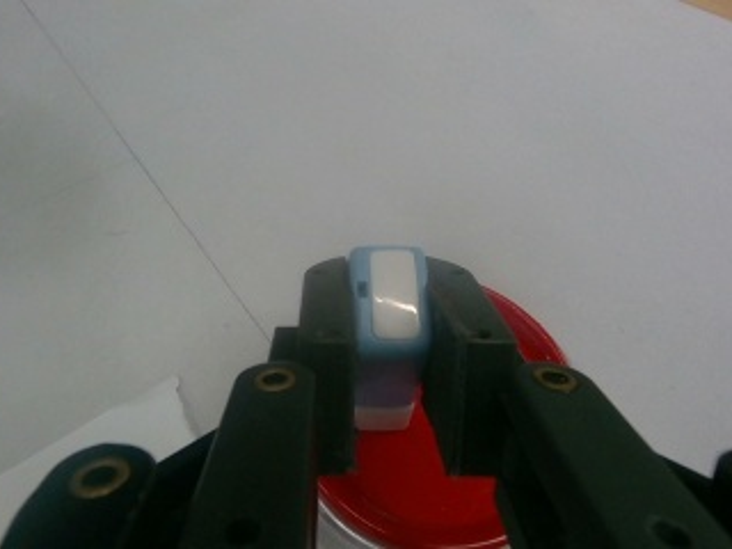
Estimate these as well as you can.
the depth at the small blue-and-white block located at column 387, row 332, in centimetres? 8.8
the depth at the spot at column 399, row 463, in centimetres? 12.2
the depth at the red dish located at column 449, row 490, in centimetres? 11.8
the depth at the spot at column 328, row 28, in centimetres? 26.4
